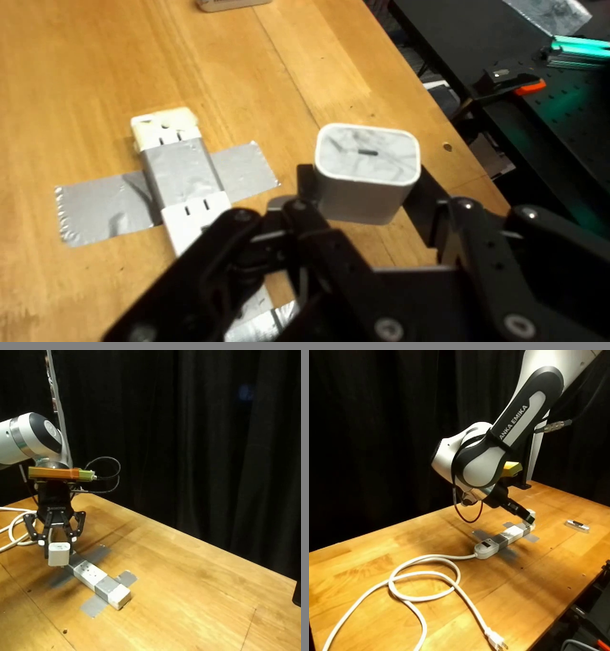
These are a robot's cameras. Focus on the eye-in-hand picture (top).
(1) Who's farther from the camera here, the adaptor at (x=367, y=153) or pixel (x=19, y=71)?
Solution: pixel (x=19, y=71)
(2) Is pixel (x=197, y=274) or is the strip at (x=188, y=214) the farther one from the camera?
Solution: strip at (x=188, y=214)
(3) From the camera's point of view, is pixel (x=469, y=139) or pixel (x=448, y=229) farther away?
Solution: pixel (x=469, y=139)
